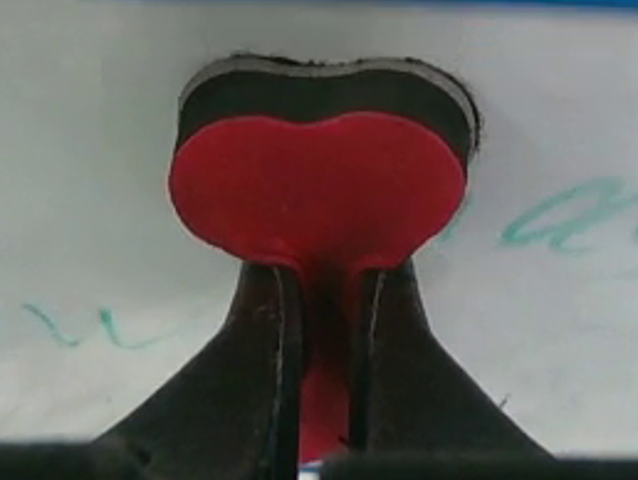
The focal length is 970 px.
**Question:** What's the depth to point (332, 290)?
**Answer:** Approximately 12.5 cm.

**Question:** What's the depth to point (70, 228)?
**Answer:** Approximately 16.4 cm.

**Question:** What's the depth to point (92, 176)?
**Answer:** Approximately 14.8 cm.

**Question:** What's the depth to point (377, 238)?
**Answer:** Approximately 12.2 cm.

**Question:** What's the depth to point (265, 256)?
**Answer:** Approximately 12.5 cm.

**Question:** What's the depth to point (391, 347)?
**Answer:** Approximately 10.4 cm.

